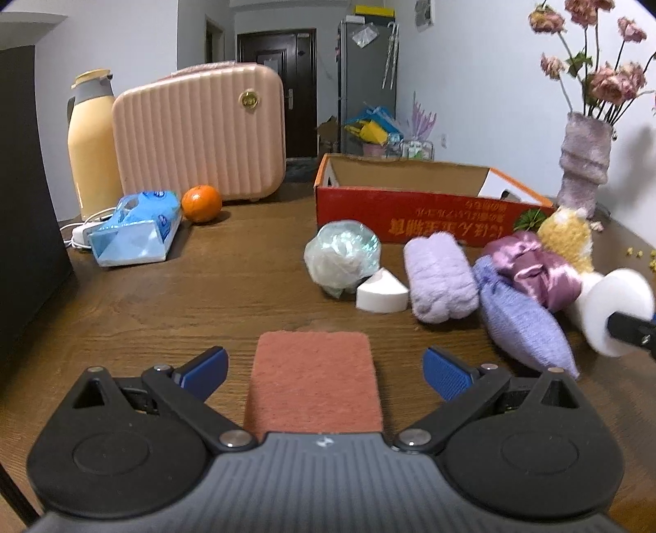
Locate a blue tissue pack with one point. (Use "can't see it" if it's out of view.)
(135, 230)

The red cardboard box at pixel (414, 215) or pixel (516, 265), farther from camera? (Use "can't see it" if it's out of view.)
the red cardboard box at pixel (414, 215)

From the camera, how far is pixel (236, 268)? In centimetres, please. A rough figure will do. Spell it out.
thirty-three centimetres

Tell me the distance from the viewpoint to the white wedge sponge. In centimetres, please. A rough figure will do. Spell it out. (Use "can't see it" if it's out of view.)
twenty-five centimetres

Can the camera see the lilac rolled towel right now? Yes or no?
yes

